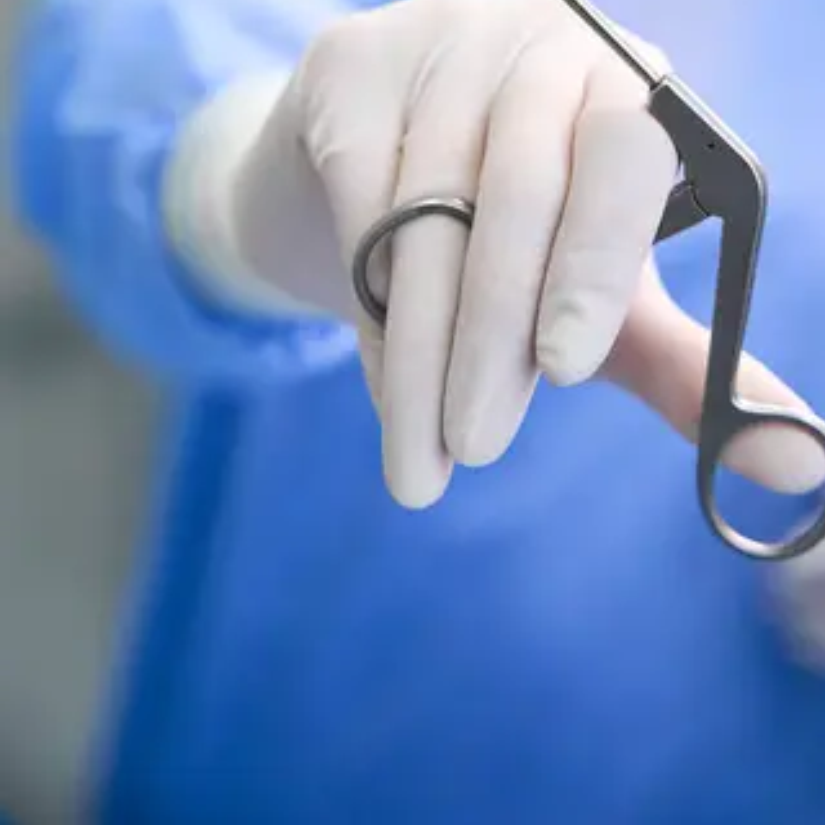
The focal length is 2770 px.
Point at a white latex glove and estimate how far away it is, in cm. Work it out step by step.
Position in the image: (439, 274)
Opposite edges: (233, 88), (810, 449)
Apparent size = √((810 − 233)² + (449 − 88)²) = 681 px
Physical size ≈ 14.7 cm
Distance = focal length × physical size ÷ apparent size = 2770 × 14.7 ÷ 681 = 59.8 cm
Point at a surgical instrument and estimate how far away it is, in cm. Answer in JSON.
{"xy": [684, 207], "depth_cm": 58.3}
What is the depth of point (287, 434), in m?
0.89
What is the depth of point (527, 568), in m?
0.84
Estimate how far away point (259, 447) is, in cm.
90.8
